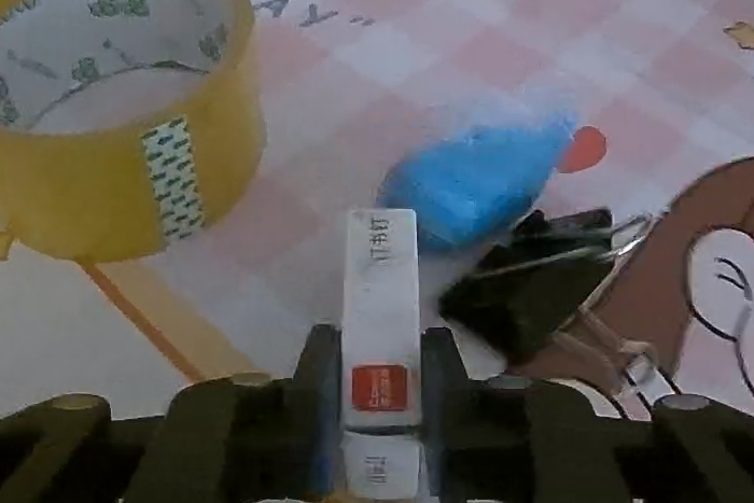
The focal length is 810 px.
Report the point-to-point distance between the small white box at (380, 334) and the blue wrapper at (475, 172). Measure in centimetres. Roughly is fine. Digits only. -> 7
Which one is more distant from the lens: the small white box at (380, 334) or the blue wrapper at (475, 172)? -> blue wrapper
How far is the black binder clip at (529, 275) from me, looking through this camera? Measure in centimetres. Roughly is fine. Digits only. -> 18
